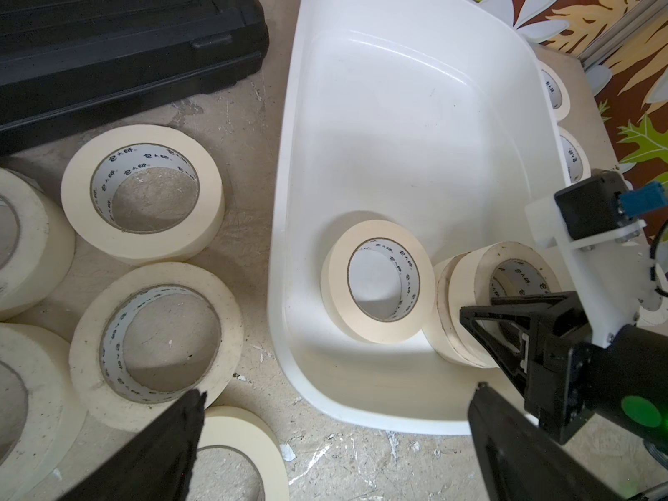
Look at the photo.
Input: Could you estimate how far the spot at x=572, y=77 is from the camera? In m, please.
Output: approx. 0.559 metres
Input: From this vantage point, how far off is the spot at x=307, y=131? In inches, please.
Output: approx. 13.3 inches
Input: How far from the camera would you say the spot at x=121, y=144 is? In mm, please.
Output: approx. 247 millimetres
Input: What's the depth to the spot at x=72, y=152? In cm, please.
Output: approx. 26.7 centimetres
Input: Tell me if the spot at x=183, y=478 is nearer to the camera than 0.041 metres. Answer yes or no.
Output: no
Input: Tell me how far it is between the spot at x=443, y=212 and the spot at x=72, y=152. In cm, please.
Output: approx. 40.4 centimetres
